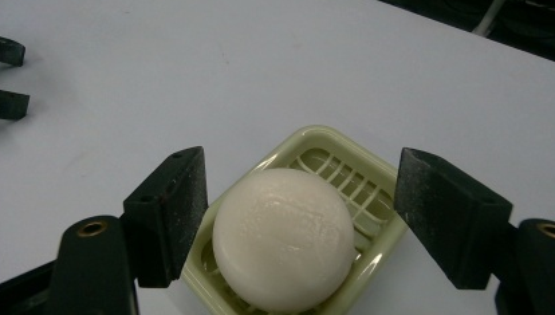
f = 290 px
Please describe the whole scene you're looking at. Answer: A pale green slatted dish holding a smooth, round white item that looks like soap sits on a plain, light-coloured surface. My black gripper fingers reach in from both sides, and a few dark objects show at the left edge and the top right corner.
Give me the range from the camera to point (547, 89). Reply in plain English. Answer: Depth: 0.243 m.
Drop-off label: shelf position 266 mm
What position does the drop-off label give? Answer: 266 mm
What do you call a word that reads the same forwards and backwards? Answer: A word that reads the same in both directions is called a palindrome.
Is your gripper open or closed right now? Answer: It's open.
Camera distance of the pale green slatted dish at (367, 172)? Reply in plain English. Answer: Close to 0.174 m.
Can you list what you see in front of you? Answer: A round white item, a slatted dish, black gripper fingers, a pale tabletop and some dark objects at the edges.
